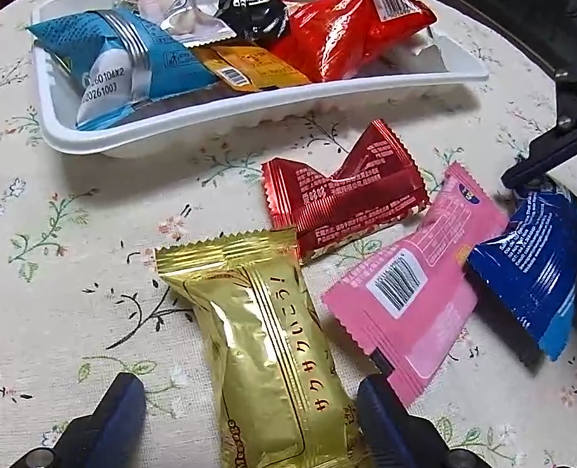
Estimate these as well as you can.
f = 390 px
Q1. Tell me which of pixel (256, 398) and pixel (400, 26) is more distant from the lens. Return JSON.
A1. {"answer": "pixel (400, 26)"}

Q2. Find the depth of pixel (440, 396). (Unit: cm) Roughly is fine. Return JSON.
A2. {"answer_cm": 13}

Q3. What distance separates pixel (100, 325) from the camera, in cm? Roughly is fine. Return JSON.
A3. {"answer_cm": 13}

